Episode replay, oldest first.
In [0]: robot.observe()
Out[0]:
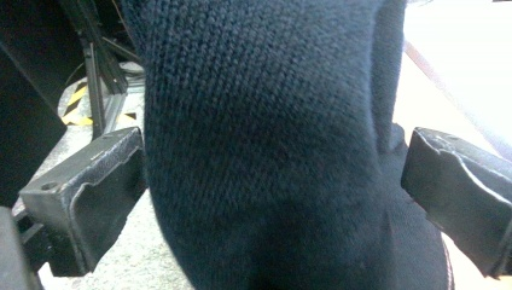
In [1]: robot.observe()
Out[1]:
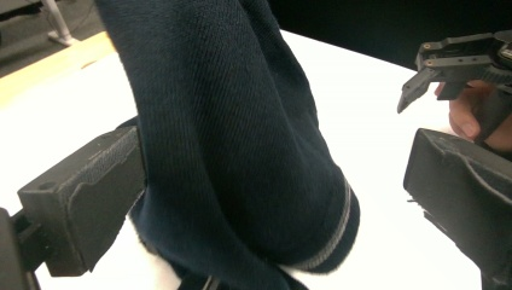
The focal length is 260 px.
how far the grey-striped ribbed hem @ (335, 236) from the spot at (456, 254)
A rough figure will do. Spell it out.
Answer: one hundred seventy-five millimetres
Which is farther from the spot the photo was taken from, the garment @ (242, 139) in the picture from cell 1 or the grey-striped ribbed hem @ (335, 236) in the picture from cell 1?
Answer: the grey-striped ribbed hem
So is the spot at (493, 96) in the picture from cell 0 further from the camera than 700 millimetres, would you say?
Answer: no
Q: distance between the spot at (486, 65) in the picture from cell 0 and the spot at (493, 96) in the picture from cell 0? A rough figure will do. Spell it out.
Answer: seventy-five millimetres
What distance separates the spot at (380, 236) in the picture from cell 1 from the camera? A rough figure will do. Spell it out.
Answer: two hundred forty-one millimetres
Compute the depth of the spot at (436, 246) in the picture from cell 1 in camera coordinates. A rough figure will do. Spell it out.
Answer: two hundred thirty-seven millimetres
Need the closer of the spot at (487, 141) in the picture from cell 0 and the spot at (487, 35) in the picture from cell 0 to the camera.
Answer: the spot at (487, 141) in the picture from cell 0
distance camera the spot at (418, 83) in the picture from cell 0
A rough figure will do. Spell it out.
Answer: three hundred fifty-five millimetres
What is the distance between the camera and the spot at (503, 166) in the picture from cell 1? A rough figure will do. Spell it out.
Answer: sixty-one millimetres
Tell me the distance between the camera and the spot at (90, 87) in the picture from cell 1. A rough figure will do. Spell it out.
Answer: three hundred forty-four millimetres
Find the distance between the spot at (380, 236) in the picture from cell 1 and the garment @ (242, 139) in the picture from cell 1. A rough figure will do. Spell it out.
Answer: two hundred four millimetres
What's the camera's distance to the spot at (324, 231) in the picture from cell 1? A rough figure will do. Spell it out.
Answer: one hundred thirty-four millimetres
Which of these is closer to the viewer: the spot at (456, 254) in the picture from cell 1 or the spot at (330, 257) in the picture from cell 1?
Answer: the spot at (330, 257) in the picture from cell 1
